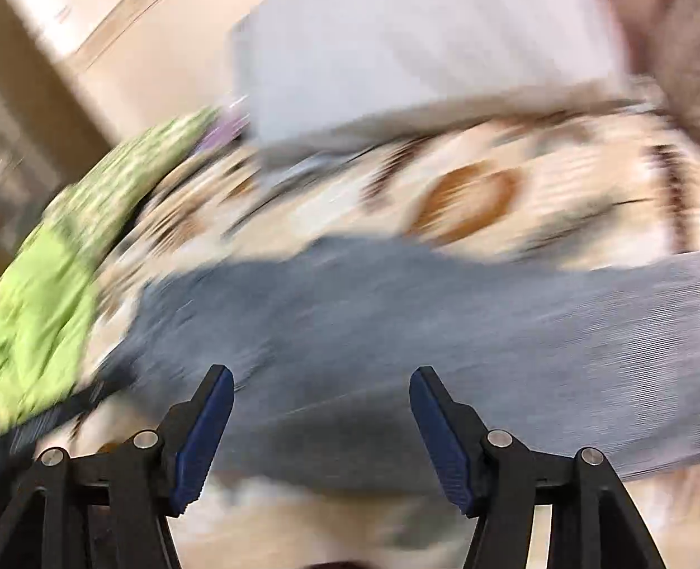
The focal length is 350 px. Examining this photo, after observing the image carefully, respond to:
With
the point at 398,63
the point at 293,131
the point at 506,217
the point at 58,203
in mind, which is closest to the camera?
the point at 506,217

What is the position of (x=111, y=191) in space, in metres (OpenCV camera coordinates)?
(-0.508, -0.201, 0.590)

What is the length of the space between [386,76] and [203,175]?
0.430 m

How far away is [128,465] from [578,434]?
0.238 meters

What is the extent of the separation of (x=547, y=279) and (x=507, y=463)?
22.1cm

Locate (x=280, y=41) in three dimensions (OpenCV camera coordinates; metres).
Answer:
(-0.104, -0.402, 0.456)

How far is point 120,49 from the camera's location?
2.335ft

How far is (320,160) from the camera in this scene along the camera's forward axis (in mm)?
505

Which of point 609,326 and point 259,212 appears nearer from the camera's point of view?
point 609,326

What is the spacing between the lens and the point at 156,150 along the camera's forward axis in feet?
2.117

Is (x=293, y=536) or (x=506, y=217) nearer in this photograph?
(x=293, y=536)

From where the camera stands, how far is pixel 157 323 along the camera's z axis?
370 mm

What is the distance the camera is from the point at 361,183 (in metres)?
0.453

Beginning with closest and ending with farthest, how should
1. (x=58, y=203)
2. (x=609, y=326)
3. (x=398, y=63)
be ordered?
(x=609, y=326) → (x=398, y=63) → (x=58, y=203)

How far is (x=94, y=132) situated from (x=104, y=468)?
4.164 ft

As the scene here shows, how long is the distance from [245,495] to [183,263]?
37.4 cm

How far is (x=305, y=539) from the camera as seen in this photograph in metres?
0.194

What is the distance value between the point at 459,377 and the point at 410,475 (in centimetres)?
7.5

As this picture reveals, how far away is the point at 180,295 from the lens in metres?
0.379

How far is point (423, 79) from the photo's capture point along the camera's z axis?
15.59 inches

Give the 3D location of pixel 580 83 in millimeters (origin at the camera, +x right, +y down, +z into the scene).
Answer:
(317, -263, 324)

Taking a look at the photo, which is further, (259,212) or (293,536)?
(259,212)

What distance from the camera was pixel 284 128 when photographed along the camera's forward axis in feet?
1.554
